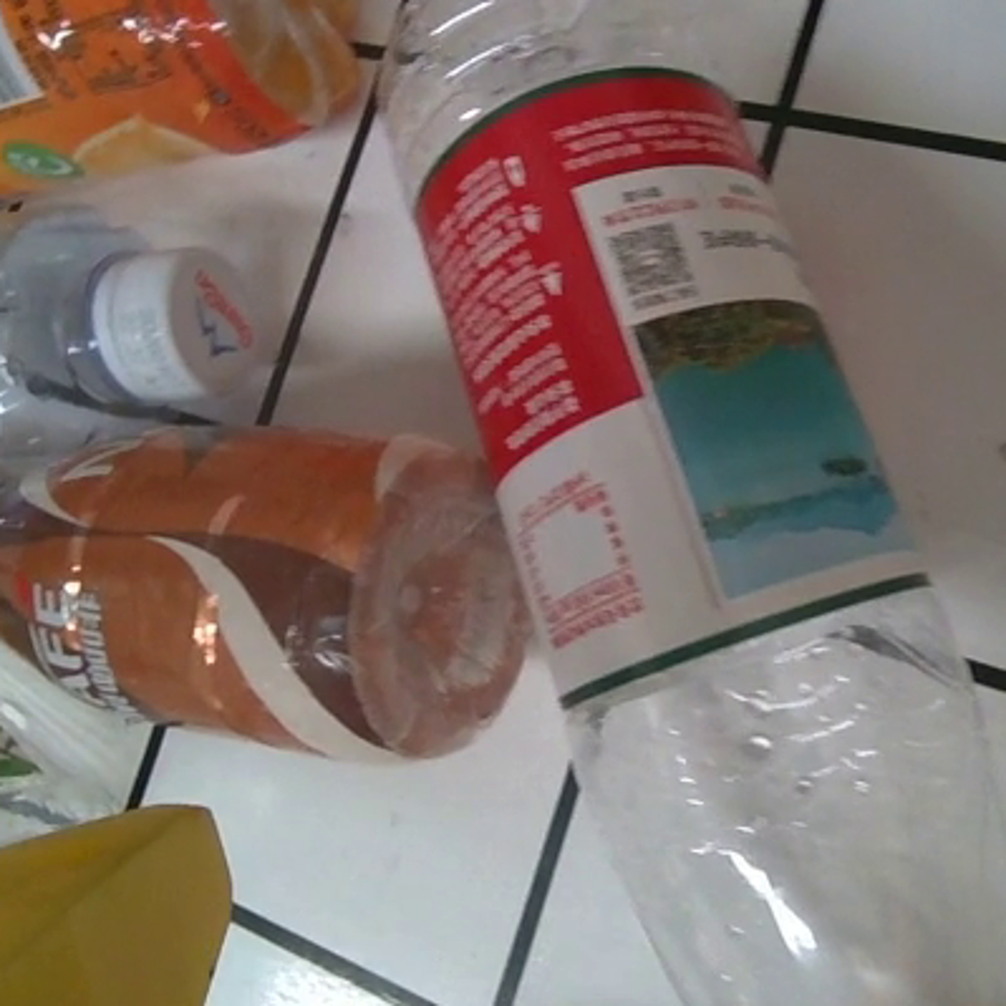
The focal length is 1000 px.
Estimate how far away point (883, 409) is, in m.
0.196
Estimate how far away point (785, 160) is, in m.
0.210
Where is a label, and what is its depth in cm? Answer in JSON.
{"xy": [697, 500], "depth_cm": 13.9}
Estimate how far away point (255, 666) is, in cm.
15.6
